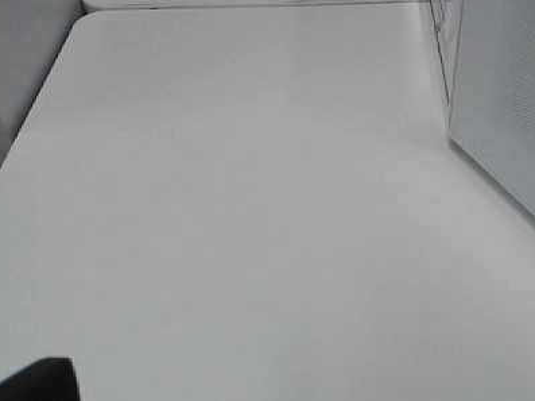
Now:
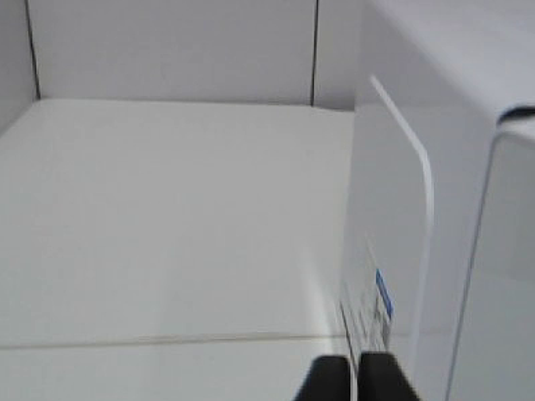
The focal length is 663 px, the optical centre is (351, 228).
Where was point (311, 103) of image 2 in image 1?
out of view
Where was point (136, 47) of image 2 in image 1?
out of view
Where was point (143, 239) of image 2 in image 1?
out of view
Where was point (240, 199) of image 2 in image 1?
out of view
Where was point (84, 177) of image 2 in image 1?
out of view
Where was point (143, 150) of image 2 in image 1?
out of view
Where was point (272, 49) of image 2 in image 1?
out of view
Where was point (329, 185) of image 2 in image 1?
out of view
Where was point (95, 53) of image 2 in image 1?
out of view
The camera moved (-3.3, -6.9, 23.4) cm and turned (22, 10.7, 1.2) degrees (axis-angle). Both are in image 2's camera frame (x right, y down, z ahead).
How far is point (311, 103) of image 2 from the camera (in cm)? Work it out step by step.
Match in image 1: out of view, so can't triangulate
Depth ≈ 85.6 cm
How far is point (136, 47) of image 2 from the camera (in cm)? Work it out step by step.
Match in image 1: out of view, so can't triangulate
Depth ≈ 80.5 cm
